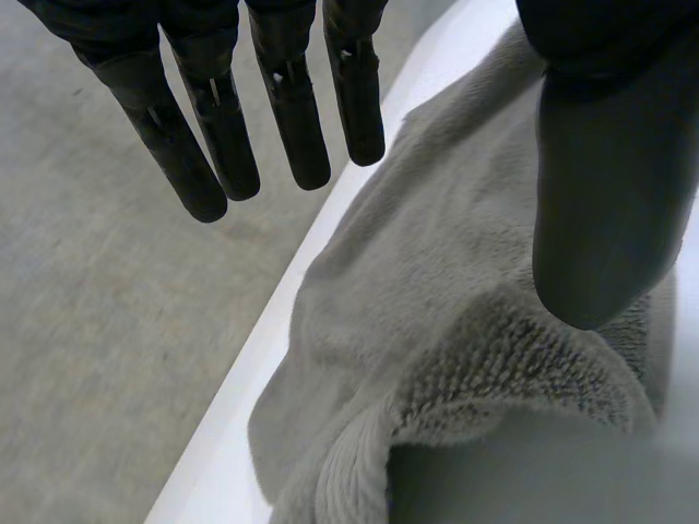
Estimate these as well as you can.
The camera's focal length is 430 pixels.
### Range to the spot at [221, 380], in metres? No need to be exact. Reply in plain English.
The spot at [221, 380] sits 0.70 m from the camera.

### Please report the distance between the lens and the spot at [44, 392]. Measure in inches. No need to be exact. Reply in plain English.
The range from the camera to the spot at [44, 392] is 23 in.

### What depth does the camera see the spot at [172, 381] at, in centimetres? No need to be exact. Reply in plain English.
Seen from the camera, the spot at [172, 381] lies at a depth of 67 cm.

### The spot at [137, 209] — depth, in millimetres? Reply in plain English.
Looking through the camera, the spot at [137, 209] is about 676 mm away.

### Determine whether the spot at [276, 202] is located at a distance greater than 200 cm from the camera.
no

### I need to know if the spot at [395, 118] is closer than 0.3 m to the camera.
no

